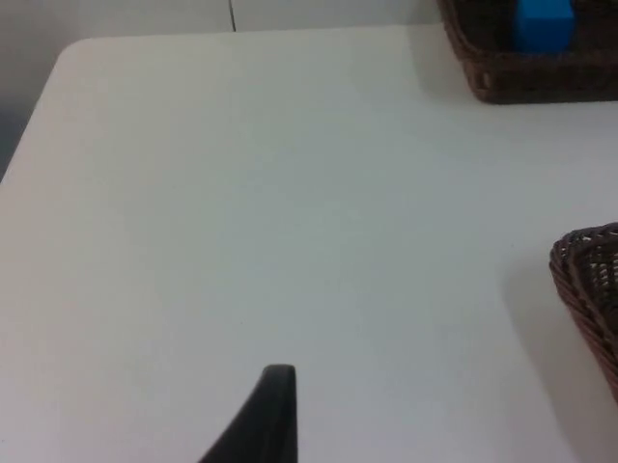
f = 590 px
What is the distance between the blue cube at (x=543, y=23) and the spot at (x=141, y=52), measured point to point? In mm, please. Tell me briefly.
Somewhere around 462 mm.

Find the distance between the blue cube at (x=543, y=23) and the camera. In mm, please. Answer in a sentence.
I'd say 615 mm.

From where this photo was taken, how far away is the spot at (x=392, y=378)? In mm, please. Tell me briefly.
About 436 mm.

